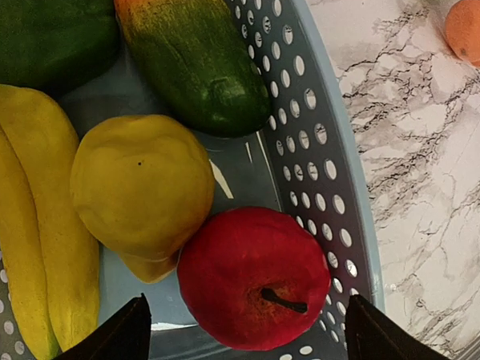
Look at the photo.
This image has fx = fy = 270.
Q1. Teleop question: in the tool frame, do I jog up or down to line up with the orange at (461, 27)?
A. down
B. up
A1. B

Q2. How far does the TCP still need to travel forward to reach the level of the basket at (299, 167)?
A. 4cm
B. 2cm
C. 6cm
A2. C

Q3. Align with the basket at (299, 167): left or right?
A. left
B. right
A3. B

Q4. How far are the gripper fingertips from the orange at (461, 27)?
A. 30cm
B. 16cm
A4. A

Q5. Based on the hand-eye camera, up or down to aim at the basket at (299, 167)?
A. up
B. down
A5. A

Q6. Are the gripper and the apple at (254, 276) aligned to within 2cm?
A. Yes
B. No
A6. A

